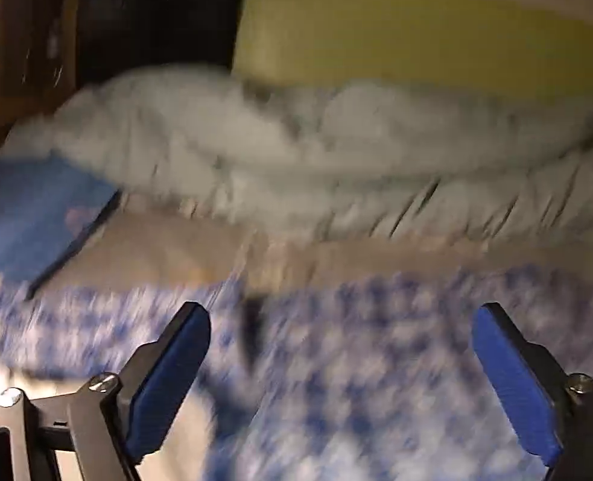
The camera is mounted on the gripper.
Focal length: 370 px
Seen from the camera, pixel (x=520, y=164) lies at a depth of 63.9 cm.
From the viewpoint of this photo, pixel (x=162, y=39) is 85.5 cm away.
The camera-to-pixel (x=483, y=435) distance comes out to 28.5 cm.
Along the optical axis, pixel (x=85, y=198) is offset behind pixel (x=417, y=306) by 15.3 cm.
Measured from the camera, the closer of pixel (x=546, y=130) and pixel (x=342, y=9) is pixel (x=546, y=130).
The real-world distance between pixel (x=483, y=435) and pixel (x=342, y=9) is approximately 98.0 cm.
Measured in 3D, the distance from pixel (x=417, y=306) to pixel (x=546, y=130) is 52.7 cm.
